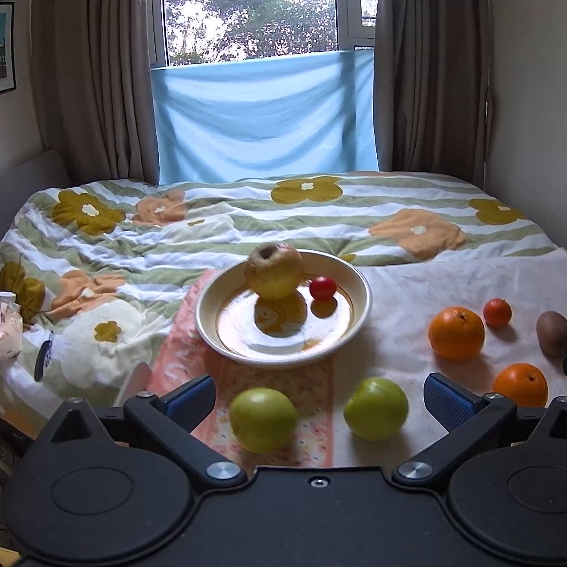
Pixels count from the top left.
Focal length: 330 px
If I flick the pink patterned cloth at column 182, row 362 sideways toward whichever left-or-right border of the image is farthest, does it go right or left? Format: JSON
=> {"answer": "right"}
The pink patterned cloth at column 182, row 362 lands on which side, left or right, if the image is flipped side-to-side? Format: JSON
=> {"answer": "right"}
